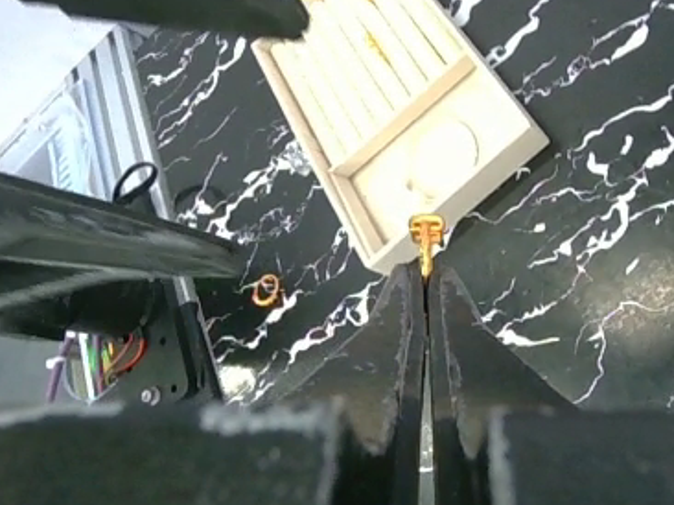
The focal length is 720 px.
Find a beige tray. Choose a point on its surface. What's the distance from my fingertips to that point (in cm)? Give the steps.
Where the fingertips would meet: pixel (425, 280), depth ≈ 14.9 cm
Beige tray: pixel (409, 128), depth ≈ 48.8 cm
Forward = object depth − fingertip depth = 48.8 − 14.9 = 33.9 cm
Right of the fingertips ≈ -1.5 cm
Down from the fingertips ≈ -5.9 cm
Straight-line distance = √(forward² + right² + down²) = √(33.9² + (-1.5)² + (-5.9)²) = 34.4 cm
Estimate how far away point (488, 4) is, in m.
0.489
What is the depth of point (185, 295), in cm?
56.0
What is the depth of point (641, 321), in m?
0.373
